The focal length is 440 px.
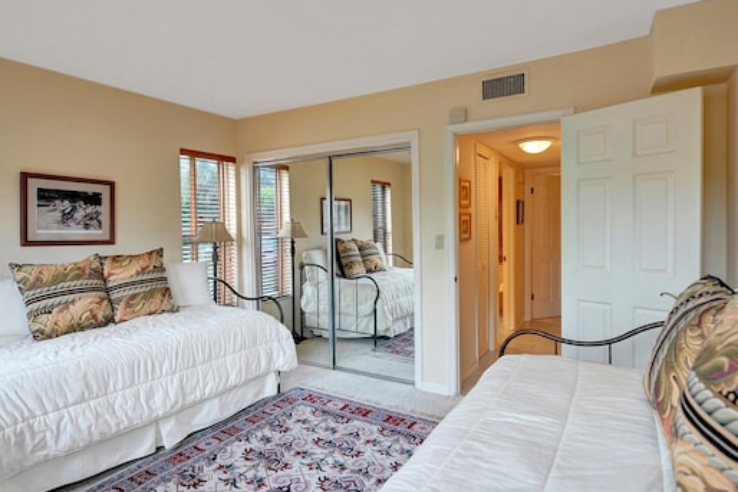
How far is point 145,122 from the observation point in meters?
3.78

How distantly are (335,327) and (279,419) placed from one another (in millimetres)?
1310

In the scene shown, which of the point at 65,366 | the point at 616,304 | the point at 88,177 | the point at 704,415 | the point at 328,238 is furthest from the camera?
the point at 328,238

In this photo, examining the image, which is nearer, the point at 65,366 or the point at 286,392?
the point at 65,366

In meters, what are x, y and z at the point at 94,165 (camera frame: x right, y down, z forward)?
(-2.20, -0.65, 3.42)

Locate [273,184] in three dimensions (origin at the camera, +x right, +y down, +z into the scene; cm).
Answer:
(-100, -65, 450)

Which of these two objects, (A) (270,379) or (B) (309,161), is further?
(B) (309,161)

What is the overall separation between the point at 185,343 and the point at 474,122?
8.46 feet

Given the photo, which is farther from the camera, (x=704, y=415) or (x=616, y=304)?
(x=616, y=304)

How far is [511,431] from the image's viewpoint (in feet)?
4.48

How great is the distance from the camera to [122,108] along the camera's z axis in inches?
141

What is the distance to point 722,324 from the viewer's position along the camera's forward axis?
3.69 ft

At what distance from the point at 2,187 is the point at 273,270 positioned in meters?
2.31

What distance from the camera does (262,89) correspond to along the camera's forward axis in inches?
143

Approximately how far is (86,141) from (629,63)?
3.94 meters

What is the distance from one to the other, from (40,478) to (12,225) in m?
1.74

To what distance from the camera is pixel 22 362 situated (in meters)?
2.17

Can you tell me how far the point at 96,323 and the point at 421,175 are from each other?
2.60 metres

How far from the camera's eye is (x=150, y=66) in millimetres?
3073

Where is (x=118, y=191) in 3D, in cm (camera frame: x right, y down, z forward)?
(-210, -46, 359)

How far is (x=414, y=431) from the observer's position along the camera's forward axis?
2.91 meters

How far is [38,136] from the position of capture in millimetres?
3066

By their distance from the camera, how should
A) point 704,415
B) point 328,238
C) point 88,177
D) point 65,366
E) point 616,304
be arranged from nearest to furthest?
point 704,415
point 65,366
point 616,304
point 88,177
point 328,238
